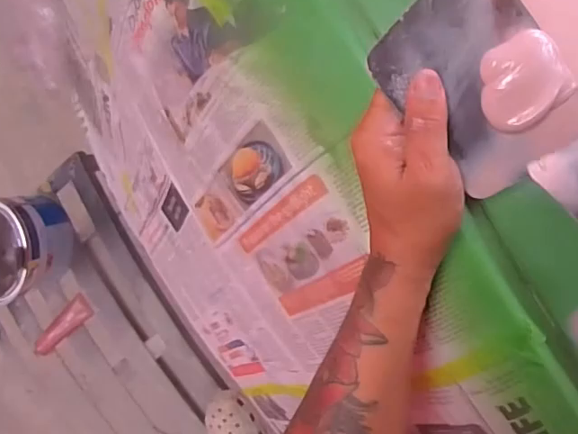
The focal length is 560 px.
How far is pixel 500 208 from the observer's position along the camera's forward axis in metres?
0.362

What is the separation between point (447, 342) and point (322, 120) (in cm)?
18.2

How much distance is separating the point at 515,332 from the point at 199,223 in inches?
14.74

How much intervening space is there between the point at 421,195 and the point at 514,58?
0.314 feet

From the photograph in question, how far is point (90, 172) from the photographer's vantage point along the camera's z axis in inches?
41.48

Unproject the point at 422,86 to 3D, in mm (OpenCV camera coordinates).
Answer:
(71, -72, 293)

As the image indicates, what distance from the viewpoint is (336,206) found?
1.319 ft

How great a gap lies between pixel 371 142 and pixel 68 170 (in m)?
0.909

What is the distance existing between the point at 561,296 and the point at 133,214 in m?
0.687

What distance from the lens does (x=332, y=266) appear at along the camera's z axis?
440mm

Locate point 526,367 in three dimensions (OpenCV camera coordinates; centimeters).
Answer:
(16.8, 11.2, 36.7)

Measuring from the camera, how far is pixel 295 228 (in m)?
0.455

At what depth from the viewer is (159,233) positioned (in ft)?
2.659

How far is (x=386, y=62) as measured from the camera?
295mm

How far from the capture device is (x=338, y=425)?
0.996 feet

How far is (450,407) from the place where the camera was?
417mm

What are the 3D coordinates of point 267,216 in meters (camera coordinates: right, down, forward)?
(-0.019, 0.000, 0.479)
